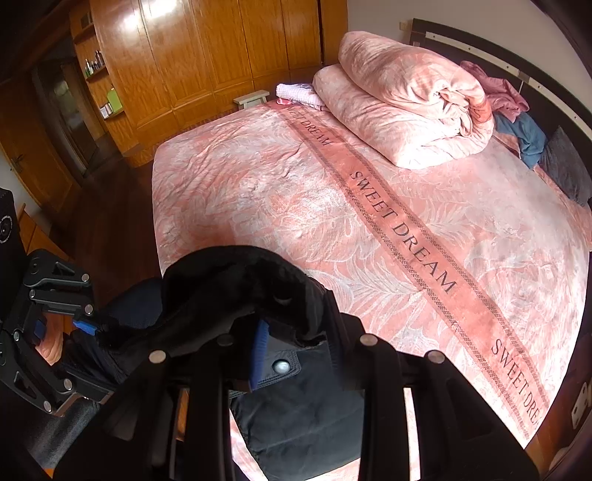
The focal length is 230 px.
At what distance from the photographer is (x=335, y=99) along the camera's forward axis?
75.2 cm

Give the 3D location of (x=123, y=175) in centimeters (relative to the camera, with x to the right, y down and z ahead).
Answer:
(-176.0, -68.5, 173.4)

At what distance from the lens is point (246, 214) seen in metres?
0.567

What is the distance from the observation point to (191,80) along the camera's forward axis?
1439 mm

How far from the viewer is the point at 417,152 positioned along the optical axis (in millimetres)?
593

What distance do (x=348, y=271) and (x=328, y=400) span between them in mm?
258

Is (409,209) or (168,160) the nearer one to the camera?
(409,209)

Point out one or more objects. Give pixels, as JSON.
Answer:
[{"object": "snap button", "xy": [281, 367]}, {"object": "black pants", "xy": [229, 281]}]

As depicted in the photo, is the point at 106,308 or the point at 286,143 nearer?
the point at 106,308

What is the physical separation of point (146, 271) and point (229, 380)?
1336 mm

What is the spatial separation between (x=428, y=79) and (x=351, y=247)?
51.8cm

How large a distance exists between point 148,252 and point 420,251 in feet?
4.527

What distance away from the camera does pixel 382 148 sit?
2.085ft

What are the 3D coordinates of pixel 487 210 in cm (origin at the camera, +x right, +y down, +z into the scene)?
(58.7, -10.0, 51.2)

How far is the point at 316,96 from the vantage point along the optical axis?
873mm

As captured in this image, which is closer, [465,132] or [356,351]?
[356,351]

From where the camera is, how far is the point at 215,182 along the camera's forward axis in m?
0.654

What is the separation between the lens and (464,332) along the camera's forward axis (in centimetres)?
34.4
